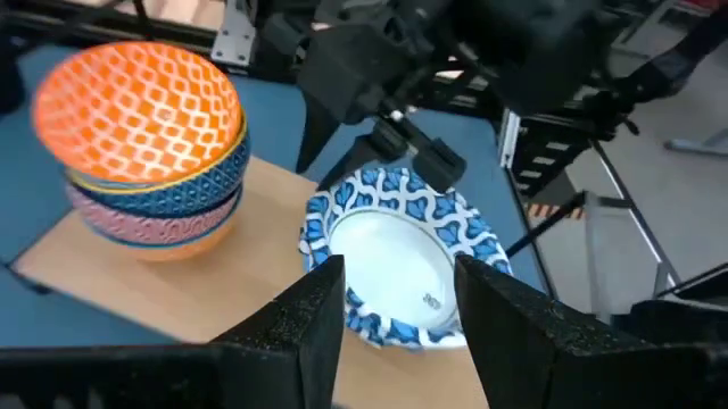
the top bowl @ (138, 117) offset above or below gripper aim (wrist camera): up 0.03 metres
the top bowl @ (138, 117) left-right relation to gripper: left
